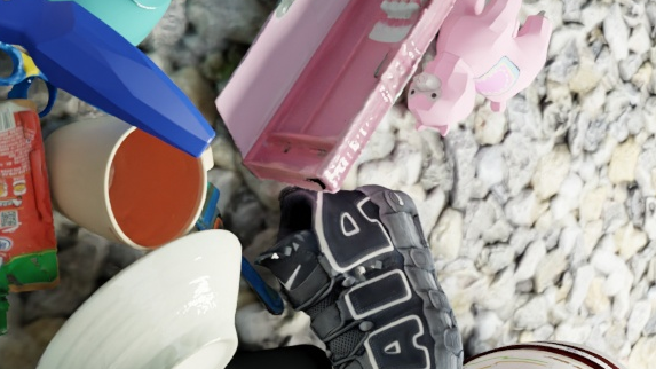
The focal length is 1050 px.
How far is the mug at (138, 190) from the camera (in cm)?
70.9
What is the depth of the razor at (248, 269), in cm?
84.3
